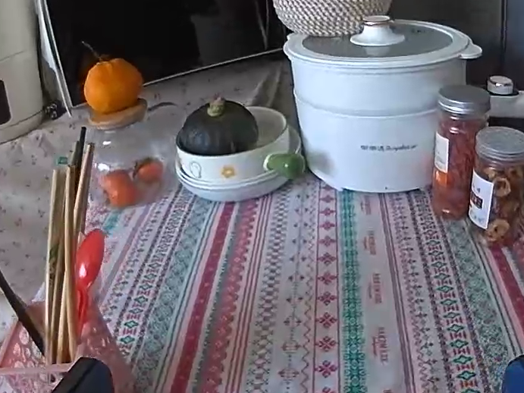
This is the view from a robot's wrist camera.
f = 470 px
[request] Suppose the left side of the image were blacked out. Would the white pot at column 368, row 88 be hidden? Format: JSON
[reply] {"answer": "no"}
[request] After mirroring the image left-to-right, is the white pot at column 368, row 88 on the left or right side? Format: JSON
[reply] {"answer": "left"}
